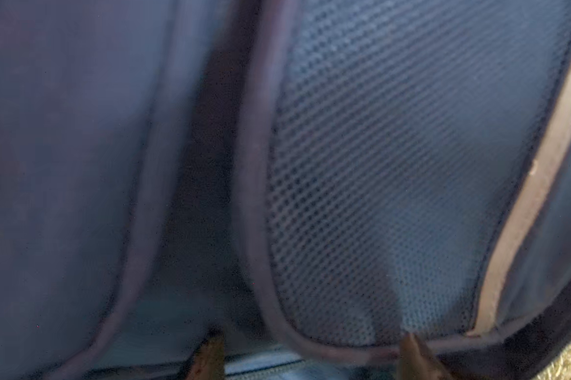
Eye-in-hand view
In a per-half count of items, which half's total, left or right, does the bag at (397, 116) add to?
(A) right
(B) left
(A) right

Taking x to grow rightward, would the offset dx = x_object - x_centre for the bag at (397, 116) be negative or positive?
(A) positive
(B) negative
(A) positive

